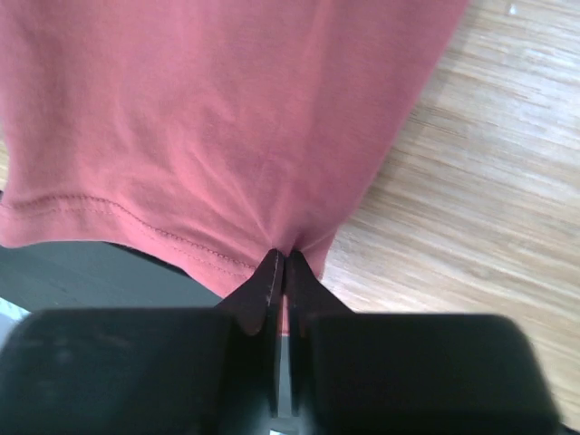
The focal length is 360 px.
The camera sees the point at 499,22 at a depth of 98 mm.
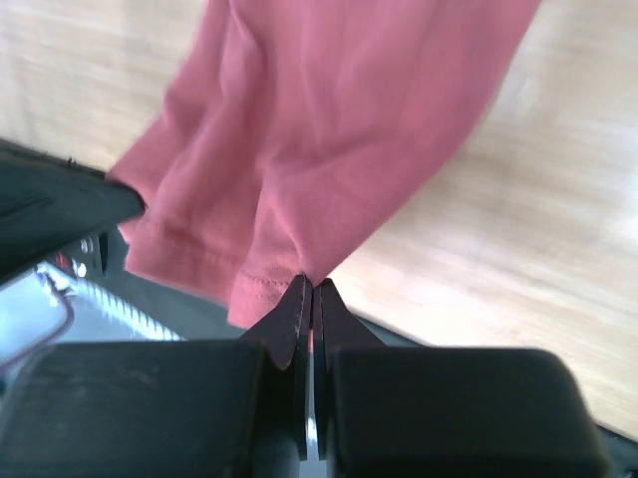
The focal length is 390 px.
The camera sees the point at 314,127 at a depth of 214 mm.
